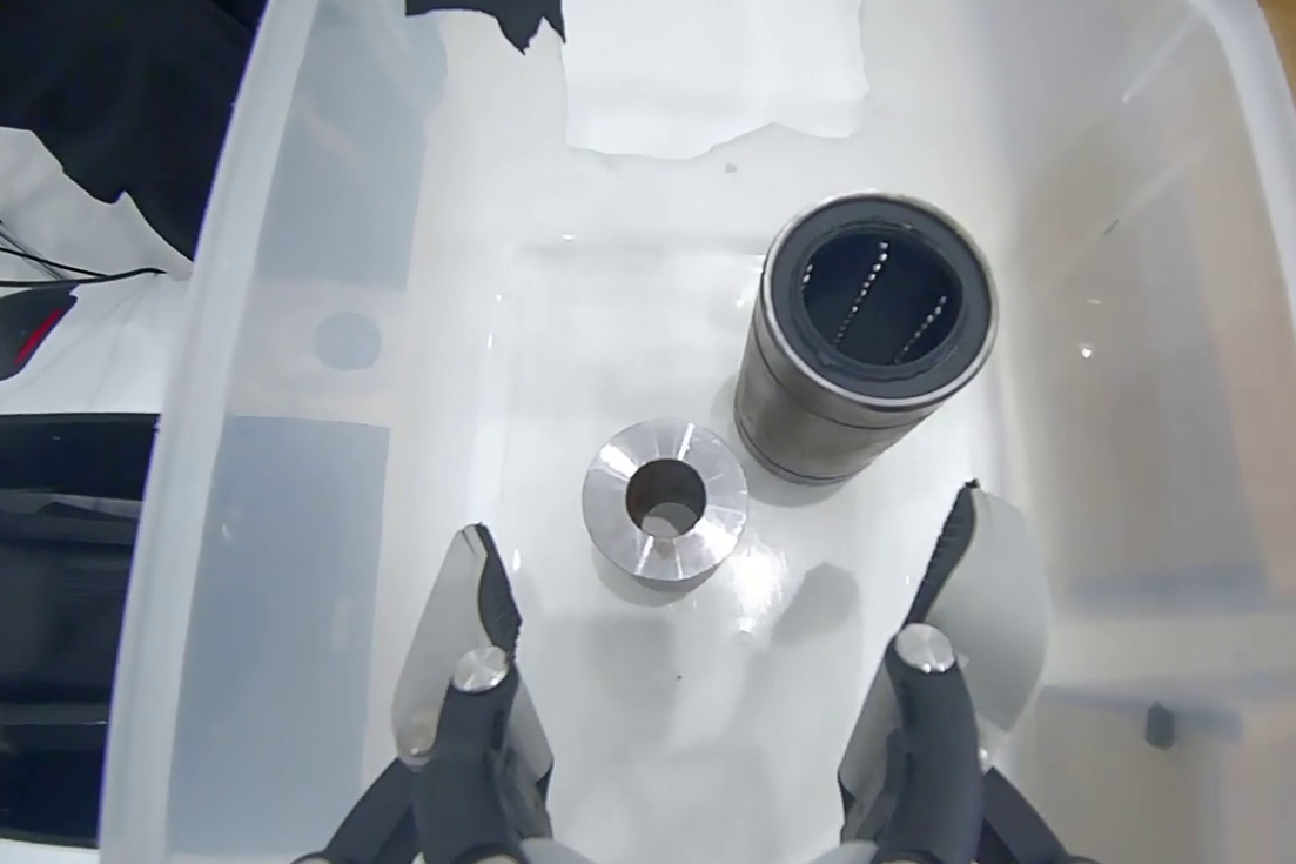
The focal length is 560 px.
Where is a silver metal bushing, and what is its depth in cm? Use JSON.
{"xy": [871, 320], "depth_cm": 14.1}
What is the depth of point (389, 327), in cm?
14.1
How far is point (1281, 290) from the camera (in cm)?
9.5
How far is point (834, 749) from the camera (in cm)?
16.9
